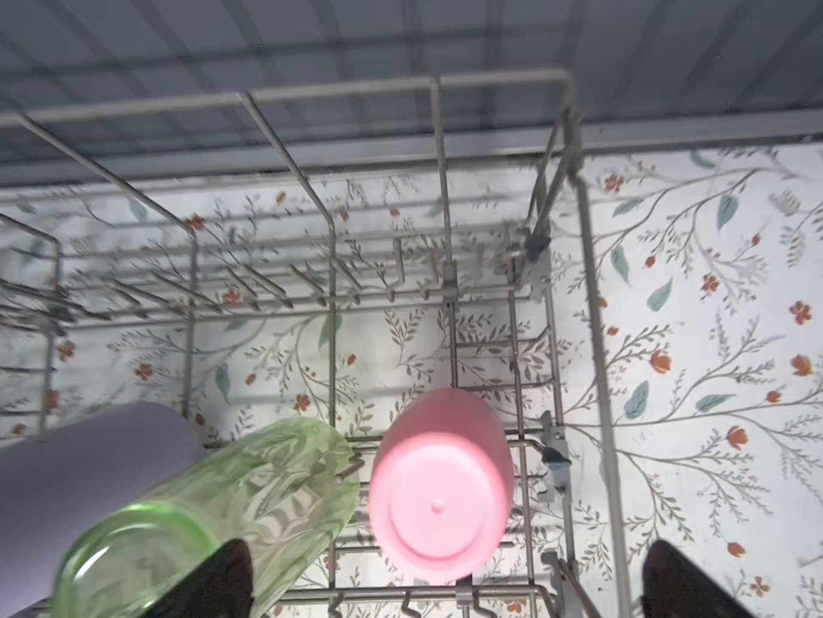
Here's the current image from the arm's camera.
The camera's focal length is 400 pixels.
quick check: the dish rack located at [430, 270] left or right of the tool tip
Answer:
Left.
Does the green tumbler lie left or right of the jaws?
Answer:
Left.
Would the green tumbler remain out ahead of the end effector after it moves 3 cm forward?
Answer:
Yep.
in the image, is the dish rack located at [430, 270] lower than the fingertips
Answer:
Nope.
